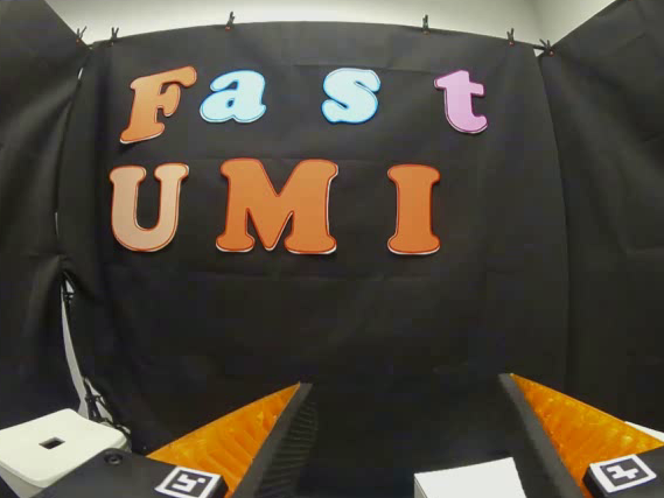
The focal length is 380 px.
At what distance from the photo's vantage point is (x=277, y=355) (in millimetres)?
1129

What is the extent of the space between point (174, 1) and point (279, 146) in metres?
1.207

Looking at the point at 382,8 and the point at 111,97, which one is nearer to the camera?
the point at 111,97

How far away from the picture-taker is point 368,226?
1.135 m

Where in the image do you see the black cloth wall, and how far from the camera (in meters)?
(370, 321), 1.127 meters

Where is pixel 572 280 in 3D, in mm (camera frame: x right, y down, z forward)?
(808, 135, 1115)

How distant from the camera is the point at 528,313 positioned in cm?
111.5

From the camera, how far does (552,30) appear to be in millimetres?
1513

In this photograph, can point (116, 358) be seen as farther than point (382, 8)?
No

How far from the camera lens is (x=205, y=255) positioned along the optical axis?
3.715 feet

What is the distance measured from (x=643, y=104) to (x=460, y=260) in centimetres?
82.8

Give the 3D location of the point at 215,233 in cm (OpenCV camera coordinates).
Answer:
(-35.7, -4.9, 113.0)

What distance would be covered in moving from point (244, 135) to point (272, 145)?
101 millimetres

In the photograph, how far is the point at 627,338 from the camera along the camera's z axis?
871 millimetres

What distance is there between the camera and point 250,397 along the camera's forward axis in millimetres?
1141

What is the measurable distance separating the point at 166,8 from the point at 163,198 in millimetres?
1169

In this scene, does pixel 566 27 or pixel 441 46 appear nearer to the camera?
pixel 441 46

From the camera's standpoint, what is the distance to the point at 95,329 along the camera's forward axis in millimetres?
1188
